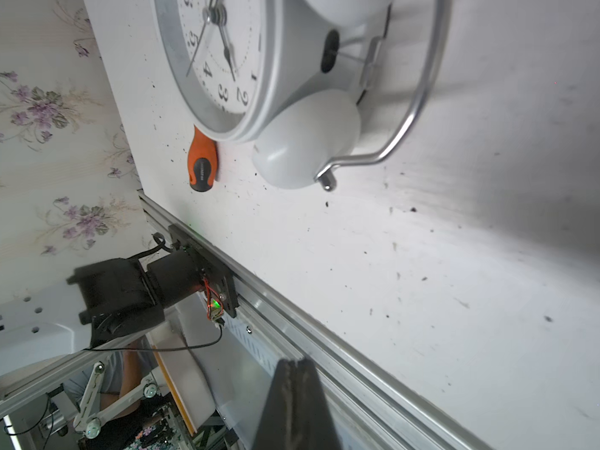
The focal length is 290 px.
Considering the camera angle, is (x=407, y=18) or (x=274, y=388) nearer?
(x=274, y=388)

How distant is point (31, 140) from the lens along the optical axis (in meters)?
0.486

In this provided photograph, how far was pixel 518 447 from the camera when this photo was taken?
141 mm

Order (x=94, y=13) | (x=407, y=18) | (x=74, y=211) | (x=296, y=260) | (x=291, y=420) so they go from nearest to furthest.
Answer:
(x=291, y=420) → (x=407, y=18) → (x=296, y=260) → (x=94, y=13) → (x=74, y=211)

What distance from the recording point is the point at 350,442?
0.263 metres

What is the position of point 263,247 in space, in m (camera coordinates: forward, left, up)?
(0.260, 0.033, -0.019)

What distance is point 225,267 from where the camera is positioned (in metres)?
0.347

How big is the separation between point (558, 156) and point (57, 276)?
2.489ft

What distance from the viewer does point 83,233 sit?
578mm

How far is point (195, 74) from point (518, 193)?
0.491 feet

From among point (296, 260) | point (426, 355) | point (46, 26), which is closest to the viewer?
point (426, 355)

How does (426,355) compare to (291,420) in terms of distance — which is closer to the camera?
(291,420)

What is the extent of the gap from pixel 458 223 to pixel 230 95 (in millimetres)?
112

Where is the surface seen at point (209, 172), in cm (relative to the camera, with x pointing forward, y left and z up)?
(26.3, 8.5, 4.7)

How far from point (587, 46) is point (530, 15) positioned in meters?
0.017

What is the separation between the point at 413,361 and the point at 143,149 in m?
0.478

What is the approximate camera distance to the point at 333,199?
172mm

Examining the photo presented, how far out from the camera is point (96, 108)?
53.5 centimetres

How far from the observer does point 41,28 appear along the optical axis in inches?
17.98

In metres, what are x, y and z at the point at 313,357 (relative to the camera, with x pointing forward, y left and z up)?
(0.260, -0.011, -0.109)

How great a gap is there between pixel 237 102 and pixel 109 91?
57.9 centimetres

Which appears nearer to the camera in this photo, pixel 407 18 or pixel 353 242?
pixel 407 18

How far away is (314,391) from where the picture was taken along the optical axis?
8.0 centimetres
